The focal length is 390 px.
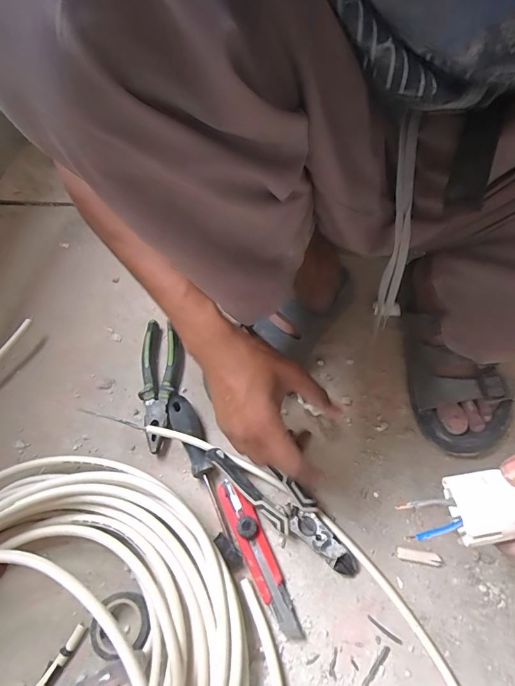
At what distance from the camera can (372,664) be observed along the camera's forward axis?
14.39 inches

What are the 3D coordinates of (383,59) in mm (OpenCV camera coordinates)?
(72, -163, 227)

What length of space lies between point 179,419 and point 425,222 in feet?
1.119

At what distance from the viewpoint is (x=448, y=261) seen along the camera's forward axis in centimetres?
42.8

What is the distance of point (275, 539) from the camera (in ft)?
1.401

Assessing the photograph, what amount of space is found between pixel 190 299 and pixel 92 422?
10.28 inches

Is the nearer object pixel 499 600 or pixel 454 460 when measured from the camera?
pixel 499 600

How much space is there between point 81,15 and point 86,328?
0.524m

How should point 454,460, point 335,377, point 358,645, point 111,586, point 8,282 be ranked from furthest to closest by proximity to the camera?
point 8,282 → point 335,377 → point 454,460 → point 111,586 → point 358,645

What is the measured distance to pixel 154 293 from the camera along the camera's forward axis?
38.2cm

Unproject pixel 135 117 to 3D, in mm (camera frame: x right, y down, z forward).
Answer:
(-46, -84, 146)

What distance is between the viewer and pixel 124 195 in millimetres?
188

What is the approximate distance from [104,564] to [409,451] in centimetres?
36.6

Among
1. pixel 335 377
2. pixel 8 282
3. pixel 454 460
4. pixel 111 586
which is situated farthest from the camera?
pixel 8 282

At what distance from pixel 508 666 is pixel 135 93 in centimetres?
51.7

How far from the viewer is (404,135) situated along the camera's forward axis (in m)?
0.310

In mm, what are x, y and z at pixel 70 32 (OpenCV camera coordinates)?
(-58, -96, 122)

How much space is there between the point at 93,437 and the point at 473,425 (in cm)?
46.0

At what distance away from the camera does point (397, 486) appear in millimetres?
447

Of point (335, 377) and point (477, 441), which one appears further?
point (335, 377)

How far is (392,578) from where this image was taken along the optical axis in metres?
0.401

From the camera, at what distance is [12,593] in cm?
41.9

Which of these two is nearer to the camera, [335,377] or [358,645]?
[358,645]
